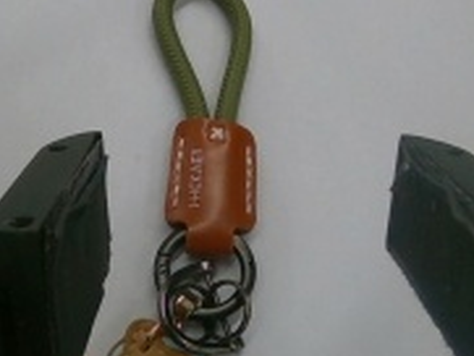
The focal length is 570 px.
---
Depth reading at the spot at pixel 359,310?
0.166 metres
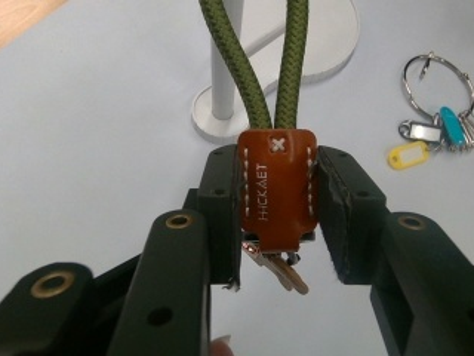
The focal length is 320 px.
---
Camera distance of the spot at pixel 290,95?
0.108 metres
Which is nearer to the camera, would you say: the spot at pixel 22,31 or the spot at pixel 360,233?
the spot at pixel 360,233
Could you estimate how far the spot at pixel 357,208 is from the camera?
0.075 metres
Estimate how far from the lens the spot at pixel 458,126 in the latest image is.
0.317 metres
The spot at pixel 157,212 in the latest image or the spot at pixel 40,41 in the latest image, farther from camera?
the spot at pixel 40,41 in the latest image
